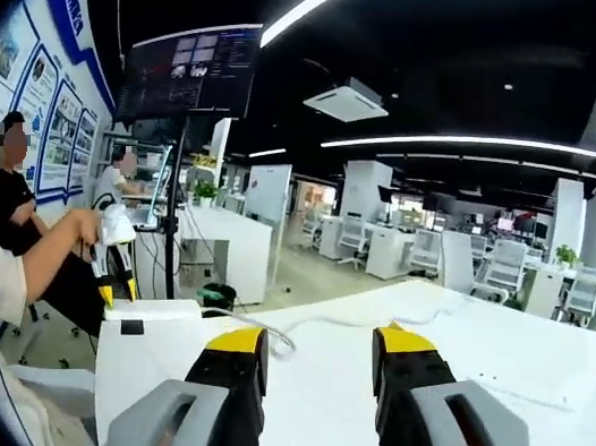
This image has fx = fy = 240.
Question: Measure the straight-line distance from the point at x=356, y=254 to the point at x=182, y=224. (in meters) Reply in plain English.
Answer: About 3.06m apart.

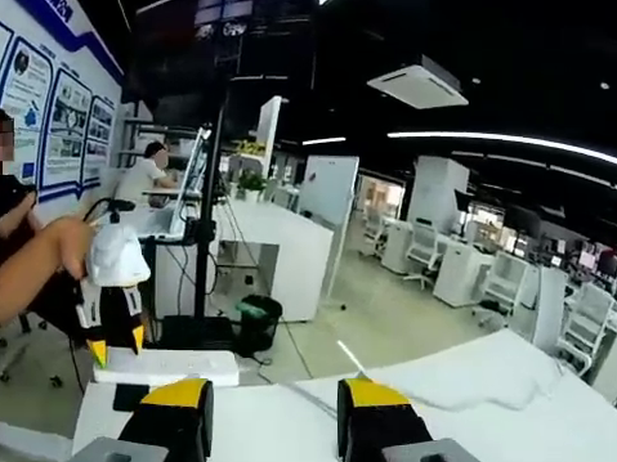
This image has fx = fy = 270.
Question: Measure the straight-line distance from the point at x=496, y=205 to the point at x=423, y=72. (in meters) Reply in plain English.
Answer: About 3.57m apart.

